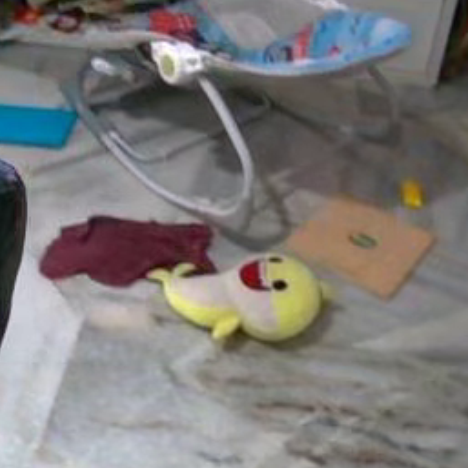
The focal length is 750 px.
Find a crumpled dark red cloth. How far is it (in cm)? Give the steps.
Location: (110, 248)
Edges: (47, 247), (210, 260)
Size in pixels = √((210 - 47)² + (260 - 247)²) = 164 px
Real size ≈ 27.2 cm
Depth = focal length · real size / size in pixels = 750 · 27.2 / 164 = 124.4 cm
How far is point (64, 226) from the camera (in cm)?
129.4
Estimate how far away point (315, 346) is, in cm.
108.7
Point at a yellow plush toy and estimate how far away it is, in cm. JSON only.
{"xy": [248, 297], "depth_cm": 106.4}
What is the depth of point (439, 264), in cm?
124.7
